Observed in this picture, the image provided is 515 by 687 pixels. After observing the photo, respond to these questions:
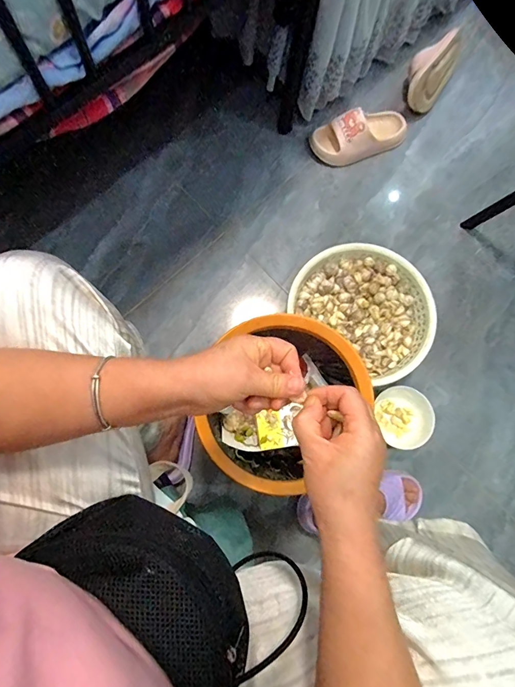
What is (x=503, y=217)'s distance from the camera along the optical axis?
0.955 meters

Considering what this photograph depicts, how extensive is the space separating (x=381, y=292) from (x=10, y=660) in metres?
0.779

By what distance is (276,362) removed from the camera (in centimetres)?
37.4

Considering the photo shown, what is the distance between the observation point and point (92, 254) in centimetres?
90.1

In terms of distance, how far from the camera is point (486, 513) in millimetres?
793

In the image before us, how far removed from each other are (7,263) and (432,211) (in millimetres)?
917

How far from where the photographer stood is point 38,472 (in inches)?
14.99

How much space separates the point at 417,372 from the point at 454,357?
0.087 m

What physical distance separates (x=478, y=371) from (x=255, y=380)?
712 mm

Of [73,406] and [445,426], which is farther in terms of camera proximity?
[445,426]

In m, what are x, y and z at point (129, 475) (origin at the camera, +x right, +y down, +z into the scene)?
(-0.149, 0.153, 0.439)

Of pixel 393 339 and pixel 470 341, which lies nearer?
pixel 393 339

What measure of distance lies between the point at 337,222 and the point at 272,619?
816mm

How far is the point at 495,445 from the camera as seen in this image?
32.50 inches

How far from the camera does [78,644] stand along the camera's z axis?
229mm

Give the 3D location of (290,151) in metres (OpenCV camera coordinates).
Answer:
(0.080, -0.477, 0.984)

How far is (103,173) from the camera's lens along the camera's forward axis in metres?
0.946

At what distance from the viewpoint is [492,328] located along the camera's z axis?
2.907ft

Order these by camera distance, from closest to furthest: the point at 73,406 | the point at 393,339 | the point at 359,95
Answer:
the point at 73,406
the point at 393,339
the point at 359,95

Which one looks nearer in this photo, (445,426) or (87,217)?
(445,426)

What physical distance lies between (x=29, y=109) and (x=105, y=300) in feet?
0.848

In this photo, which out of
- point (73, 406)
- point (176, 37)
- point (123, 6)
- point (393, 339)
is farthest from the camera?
point (393, 339)

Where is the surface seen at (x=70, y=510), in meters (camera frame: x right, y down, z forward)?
(-0.197, 0.176, 0.394)
